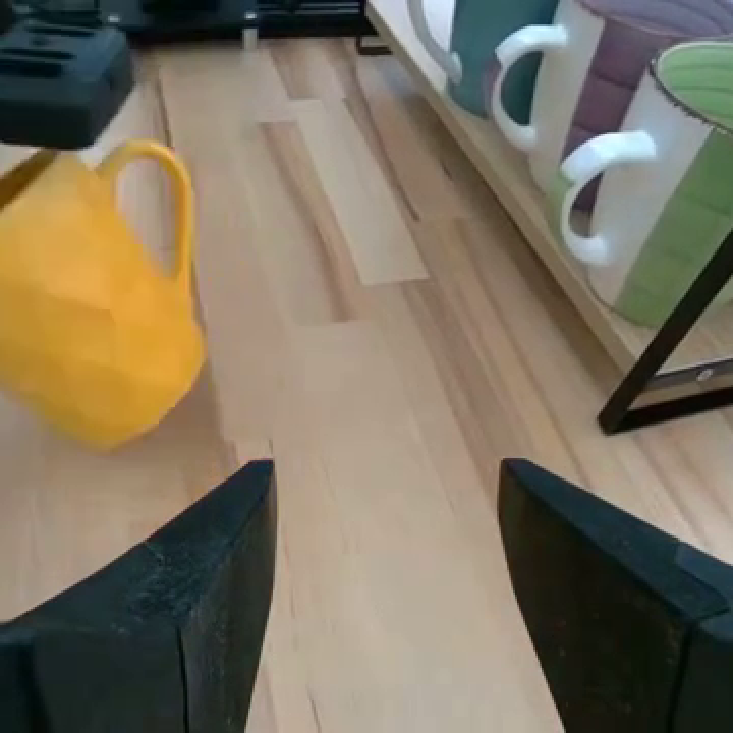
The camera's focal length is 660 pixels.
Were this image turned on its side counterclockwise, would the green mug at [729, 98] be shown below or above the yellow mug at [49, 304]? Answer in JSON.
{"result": "above"}
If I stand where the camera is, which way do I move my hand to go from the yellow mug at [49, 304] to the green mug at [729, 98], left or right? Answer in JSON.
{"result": "right"}
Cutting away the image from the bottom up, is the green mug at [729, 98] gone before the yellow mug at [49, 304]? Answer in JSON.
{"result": "no"}
